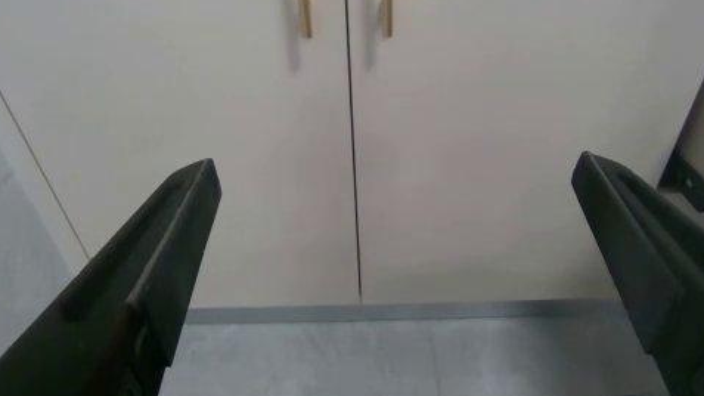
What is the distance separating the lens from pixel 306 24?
0.484m

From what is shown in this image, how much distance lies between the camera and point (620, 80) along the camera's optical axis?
546mm

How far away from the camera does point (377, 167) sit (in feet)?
2.055

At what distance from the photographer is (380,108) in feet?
1.881

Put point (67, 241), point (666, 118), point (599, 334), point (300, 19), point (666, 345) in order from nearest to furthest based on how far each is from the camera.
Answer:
point (666, 345) → point (300, 19) → point (666, 118) → point (67, 241) → point (599, 334)

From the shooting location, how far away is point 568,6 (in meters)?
0.497

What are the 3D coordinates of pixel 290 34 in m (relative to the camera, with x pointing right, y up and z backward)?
(-0.067, 0.176, -0.517)

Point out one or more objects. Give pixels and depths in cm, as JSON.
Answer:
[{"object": "grey floor", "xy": [380, 365], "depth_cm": 81.9}]

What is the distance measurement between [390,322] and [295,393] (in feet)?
0.689

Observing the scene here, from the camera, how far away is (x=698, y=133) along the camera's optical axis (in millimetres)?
564

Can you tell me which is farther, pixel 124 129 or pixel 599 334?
pixel 599 334

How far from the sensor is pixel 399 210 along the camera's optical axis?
2.201ft

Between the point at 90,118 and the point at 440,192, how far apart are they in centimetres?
45.3

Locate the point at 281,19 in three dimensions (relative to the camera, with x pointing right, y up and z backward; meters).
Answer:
(-0.075, 0.189, -0.507)

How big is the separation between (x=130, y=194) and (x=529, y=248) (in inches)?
22.79

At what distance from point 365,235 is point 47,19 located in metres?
0.465

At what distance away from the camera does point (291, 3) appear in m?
0.498

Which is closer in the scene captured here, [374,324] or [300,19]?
[300,19]
